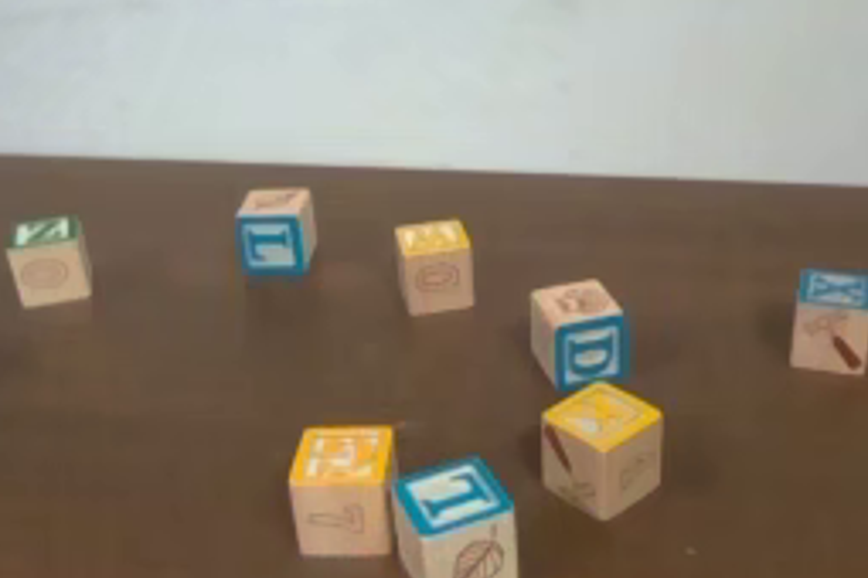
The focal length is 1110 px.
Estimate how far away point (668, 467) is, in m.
0.40
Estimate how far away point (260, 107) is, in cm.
63.8
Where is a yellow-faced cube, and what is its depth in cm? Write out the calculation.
Location: (345, 453)
Edges: (342, 430), (342, 555)
Apparent size = 555 - 430 = 125 px
Physical size ≈ 4.1 cm
Depth = focal length · physical size / apparent size = 1110 · 4.1 / 125 = 36.4 cm
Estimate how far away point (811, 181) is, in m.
0.62
